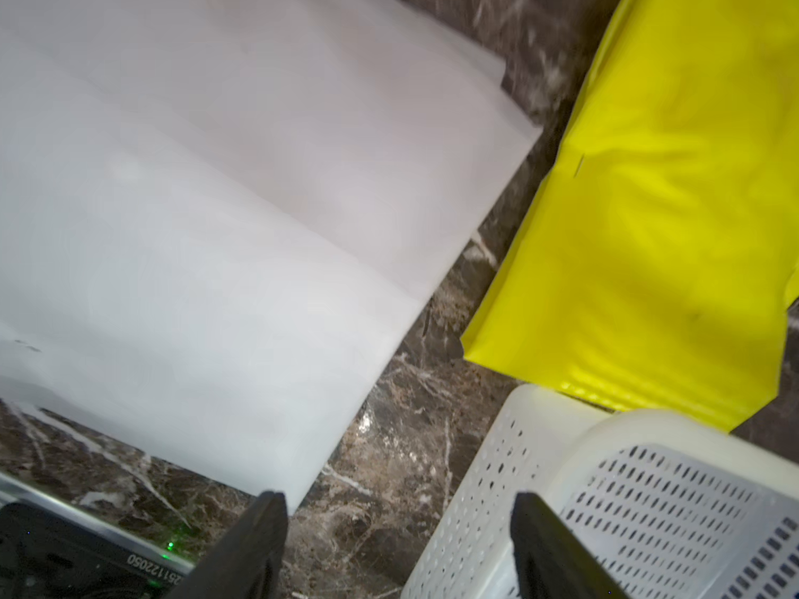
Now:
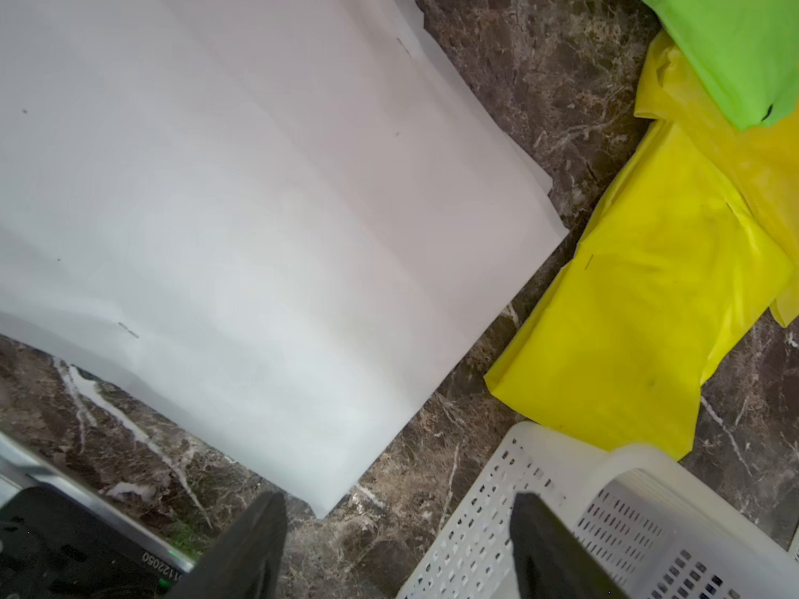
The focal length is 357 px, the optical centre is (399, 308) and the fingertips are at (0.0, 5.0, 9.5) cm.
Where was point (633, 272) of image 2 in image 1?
[646, 166]
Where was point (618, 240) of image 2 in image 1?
[616, 125]
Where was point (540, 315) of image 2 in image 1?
[516, 250]
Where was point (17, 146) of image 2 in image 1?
out of view
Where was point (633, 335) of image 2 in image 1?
[657, 253]
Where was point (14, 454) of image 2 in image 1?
out of view
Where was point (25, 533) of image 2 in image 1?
[12, 545]
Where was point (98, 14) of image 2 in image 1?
out of view
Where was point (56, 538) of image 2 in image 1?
[40, 548]
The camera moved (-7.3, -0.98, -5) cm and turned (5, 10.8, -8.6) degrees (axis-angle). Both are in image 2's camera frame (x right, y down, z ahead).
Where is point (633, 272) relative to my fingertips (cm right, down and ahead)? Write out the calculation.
Match in image 1: (646, 166)
Lens distortion: small
Corrected for the turn = (646, 166) rotated by (-5, -10.8, 8.6) degrees = (566, 242)
Parallax in x = 566 − 633 = -67 px
Pixels from centre = 566 − 399 = 167 px
Depth = (focal length × move right − pixels from centre × move ahead) / parallax = (357 × (-7.3) − 167 × (-5)) / (-67) = (-2606.1 − (-835)) / (-67) = -1771.1 / (-67) = 26.4 cm
Right of the camera ≈ 17.5 cm
Down from the camera ≈ -2.5 cm
Offset = (right, down, depth) − fingertips = (17.5, -2.5, 26.4) − (0.0, 5.0, 9.5) = (17.5, -7.5, 16.9) cm
Between the fingers? no
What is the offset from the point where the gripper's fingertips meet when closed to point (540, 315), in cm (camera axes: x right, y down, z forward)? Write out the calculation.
Match in image 1: (516, 250)
Lens distortion: small
Corrected for the turn = (516, 250) rotated by (-5, -10.8, 8.6) degrees = (449, 296)
Parallax in x = 449 − 540 = -91 px
Pixels from centre = 449 − 399 = 50 px
Depth = (focal length × move right − pixels from centre × move ahead) / parallax = (357 × (-7.3) − 50 × (-5)) / (-91) = (-2606.1 − (-250)) / (-91) = -2356.1 / (-91) = 25.9 cm
Right of the camera = (x − centre x) × depth / focal length = (540 − 399) × 25.9 / 357 = 10.2 cm
Down from the camera = (y − centre y) × depth / focal length = (315 − 308) × 25.9 / 357 = 0.5 cm
Offset = (right, down, depth) − fingertips = (10.2, 0.5, 25.9) − (0.0, 5.0, 9.5) = (10.2, -4.5, 16.4) cm
Between the fingers? no
